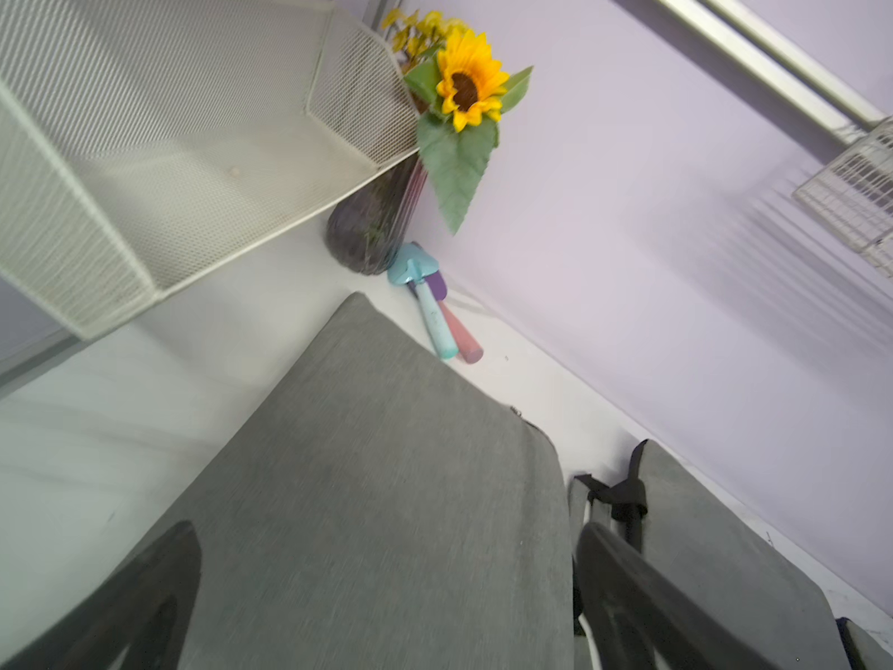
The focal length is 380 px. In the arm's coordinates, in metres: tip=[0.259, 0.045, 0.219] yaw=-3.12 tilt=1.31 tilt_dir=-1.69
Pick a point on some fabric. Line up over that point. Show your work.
Fabric: at (374, 510)
Where the gripper would land: (253, 650)
Offset right in the image ~ 0.066 m
Offset up in the image ~ 0.079 m
Image right, in the arm's axes = (cos(yaw), sin(yaw)) = (cos(-3.12), sin(-3.12)) = (-1.000, -0.022)
Image up, in the arm's axes = (-sin(yaw), cos(yaw)) = (0.022, -1.000)
Move = offset right * image right + offset up * image up = 0.066 * (-1.000, -0.022) + 0.079 * (0.022, -1.000) = (-0.064, -0.080) m
Goal = tip + move = (0.259, 0.045) + (-0.064, -0.080) = (0.195, -0.035) m
Length of the move = sqrt((-0.064)**2 + (-0.080)**2) = 0.102 m
Lined up already (within 0.02 m)? 0.102 >= 0.02, so no
